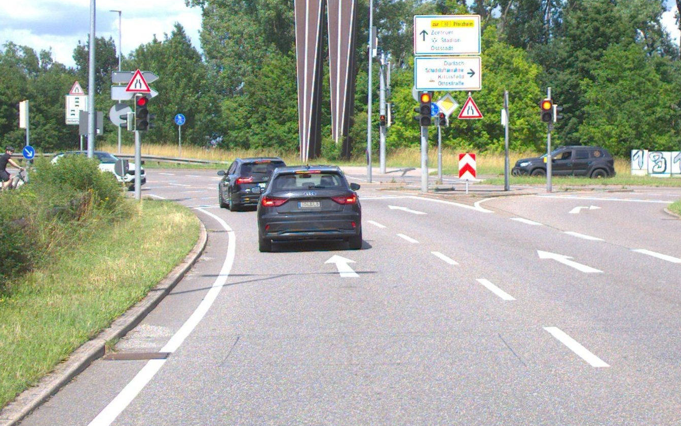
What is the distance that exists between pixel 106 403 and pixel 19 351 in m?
1.50

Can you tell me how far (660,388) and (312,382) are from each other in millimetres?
2388

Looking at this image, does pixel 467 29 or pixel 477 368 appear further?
pixel 467 29

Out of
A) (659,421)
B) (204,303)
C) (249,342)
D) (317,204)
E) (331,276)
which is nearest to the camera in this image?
(659,421)

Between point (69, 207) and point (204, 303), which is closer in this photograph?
point (204, 303)

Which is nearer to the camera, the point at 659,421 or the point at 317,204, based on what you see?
the point at 659,421

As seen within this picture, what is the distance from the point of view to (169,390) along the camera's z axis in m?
11.7

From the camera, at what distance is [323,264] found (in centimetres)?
2471

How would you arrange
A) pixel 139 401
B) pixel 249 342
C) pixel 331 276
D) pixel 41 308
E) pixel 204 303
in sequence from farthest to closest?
pixel 331 276 > pixel 204 303 > pixel 41 308 > pixel 249 342 > pixel 139 401

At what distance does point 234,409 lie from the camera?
10.8m

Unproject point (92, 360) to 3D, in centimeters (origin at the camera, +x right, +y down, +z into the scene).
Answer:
(-181, 107, 1276)

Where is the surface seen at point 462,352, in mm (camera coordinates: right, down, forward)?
(967, 1097, 13770)

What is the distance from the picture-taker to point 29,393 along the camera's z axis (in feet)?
35.4

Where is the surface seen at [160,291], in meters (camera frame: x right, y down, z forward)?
(-1.93, 0.84, 18.71)

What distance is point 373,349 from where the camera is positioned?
1414cm

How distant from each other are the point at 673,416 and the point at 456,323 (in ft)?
19.0

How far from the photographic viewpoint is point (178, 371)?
12576 mm

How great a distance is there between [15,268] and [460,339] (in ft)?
17.6

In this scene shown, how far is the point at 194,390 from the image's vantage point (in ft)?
38.3

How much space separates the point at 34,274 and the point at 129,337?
5.32 metres

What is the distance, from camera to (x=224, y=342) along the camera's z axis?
14.7 m

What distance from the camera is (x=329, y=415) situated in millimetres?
10465

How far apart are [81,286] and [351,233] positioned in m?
10.2
